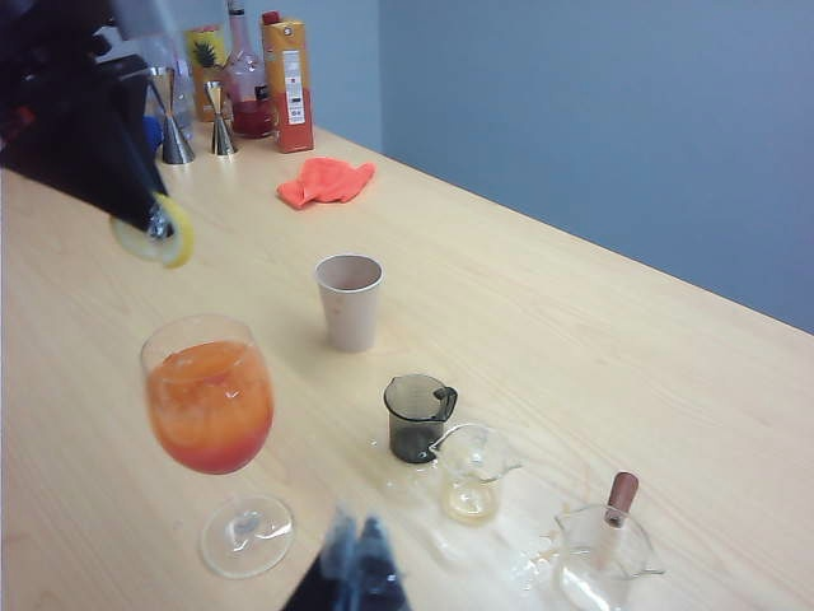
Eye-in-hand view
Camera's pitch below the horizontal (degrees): 36
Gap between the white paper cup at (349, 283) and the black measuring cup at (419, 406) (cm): 10.4
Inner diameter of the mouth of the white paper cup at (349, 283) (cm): 6.8
